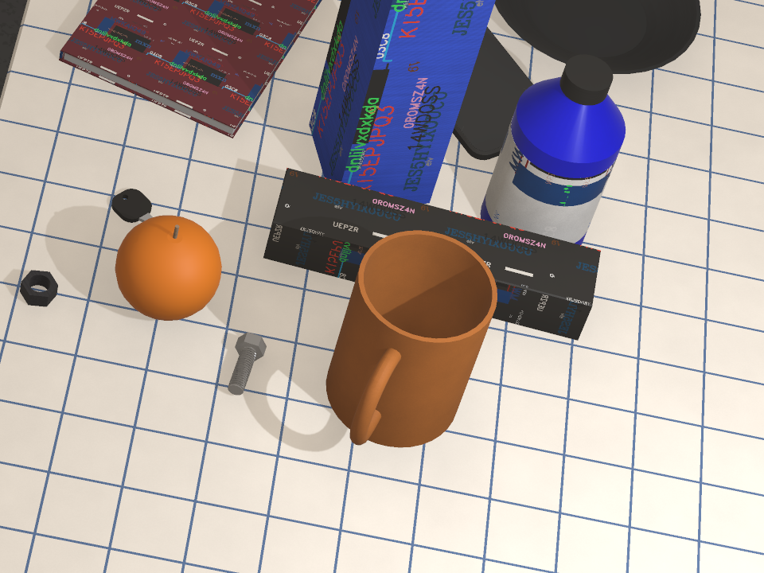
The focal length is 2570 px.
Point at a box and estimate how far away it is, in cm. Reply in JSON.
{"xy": [363, 216], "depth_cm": 159.0}
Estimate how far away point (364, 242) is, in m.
1.577
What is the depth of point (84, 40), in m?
1.671
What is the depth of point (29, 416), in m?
1.494
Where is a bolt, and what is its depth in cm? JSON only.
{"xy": [247, 354], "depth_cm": 153.7}
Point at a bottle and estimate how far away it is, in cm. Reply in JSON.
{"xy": [558, 153], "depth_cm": 156.5}
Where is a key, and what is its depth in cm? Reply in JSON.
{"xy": [132, 206], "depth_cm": 160.2}
